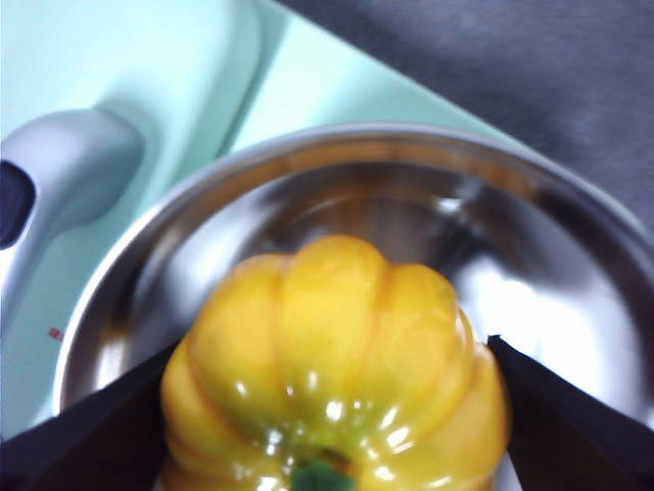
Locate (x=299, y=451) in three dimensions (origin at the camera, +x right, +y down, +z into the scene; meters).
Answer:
(-0.006, 0.033, 0.074)

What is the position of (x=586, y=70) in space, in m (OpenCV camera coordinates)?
(0.116, -0.081, 0.215)

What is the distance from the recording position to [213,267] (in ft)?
0.531

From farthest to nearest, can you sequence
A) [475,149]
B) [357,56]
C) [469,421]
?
[357,56] > [475,149] > [469,421]

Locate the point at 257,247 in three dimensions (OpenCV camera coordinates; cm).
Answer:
(-2.9, 0.1, 17.1)

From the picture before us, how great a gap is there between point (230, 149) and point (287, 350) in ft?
0.423

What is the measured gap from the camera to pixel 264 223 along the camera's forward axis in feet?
0.547

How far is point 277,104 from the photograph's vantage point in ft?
0.604

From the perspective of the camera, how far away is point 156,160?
15.6 cm

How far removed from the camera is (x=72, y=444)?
7.6 cm

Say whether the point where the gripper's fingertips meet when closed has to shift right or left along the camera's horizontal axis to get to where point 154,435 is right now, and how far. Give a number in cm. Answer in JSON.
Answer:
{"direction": "left", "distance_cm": 4.0}

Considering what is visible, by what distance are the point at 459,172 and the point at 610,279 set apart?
0.056 m

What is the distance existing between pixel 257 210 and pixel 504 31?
0.478 ft

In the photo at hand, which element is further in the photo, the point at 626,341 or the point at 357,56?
the point at 357,56

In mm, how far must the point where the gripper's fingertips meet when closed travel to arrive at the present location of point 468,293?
75

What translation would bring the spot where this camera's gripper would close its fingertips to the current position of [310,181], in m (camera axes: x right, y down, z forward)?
(-0.009, -0.051, 0.033)

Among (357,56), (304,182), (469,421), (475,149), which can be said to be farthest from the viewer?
(357,56)

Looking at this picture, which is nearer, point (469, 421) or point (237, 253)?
point (469, 421)

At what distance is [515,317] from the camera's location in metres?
0.179

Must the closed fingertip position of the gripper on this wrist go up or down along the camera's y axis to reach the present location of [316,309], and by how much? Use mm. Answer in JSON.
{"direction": "up", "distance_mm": 18}

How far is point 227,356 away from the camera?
0.076 m

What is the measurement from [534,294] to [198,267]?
0.393 feet

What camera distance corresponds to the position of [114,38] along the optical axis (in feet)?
0.490

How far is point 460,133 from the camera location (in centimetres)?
13.5

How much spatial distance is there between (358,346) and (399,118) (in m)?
0.125

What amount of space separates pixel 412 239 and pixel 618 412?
9.1 centimetres

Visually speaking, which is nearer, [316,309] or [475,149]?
[316,309]
